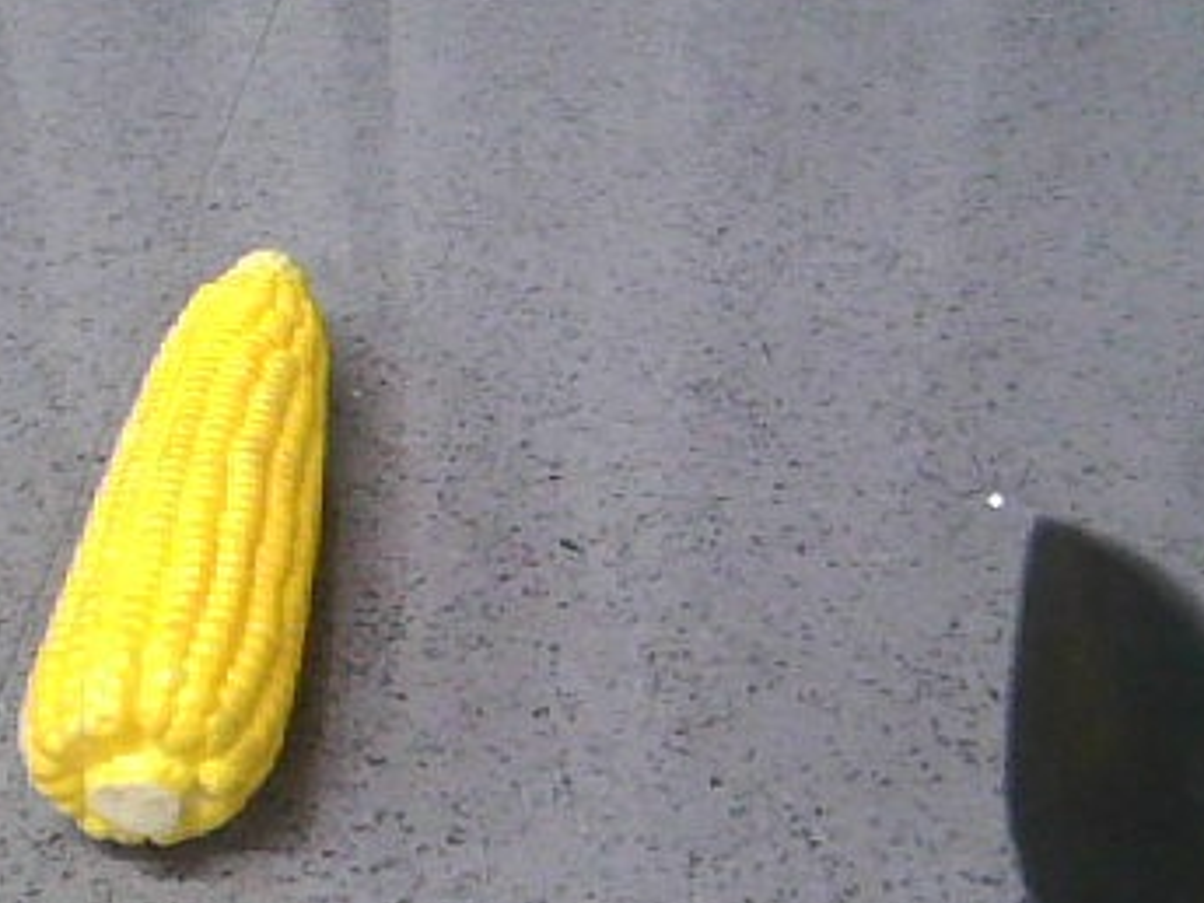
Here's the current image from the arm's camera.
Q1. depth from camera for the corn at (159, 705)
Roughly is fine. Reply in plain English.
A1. Along the camera's viewing axis, the corn at (159, 705) is 32 cm out.

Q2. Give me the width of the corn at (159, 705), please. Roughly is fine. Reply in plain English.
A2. The width of the corn at (159, 705) is 5 cm.

